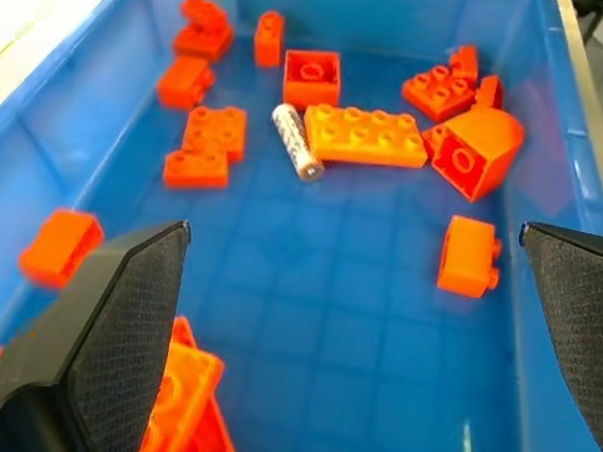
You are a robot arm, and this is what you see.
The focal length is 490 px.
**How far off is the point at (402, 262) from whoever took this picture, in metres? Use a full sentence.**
In camera coordinates, the point at (402, 262) has a depth of 0.219 m.

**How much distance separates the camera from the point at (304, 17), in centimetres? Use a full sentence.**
Looking through the camera, the point at (304, 17) is about 30.7 cm away.

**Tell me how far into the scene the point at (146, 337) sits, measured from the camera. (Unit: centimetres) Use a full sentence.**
From the lens, the point at (146, 337) is about 7.8 cm away.

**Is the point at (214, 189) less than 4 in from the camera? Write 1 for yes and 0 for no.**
0

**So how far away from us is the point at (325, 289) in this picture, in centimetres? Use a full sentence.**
Relative to the camera, the point at (325, 289) sits at a depth of 21.1 cm.

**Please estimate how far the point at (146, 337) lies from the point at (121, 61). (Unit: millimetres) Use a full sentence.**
The Euclidean distance from the point at (146, 337) to the point at (121, 61) measures 213 mm.

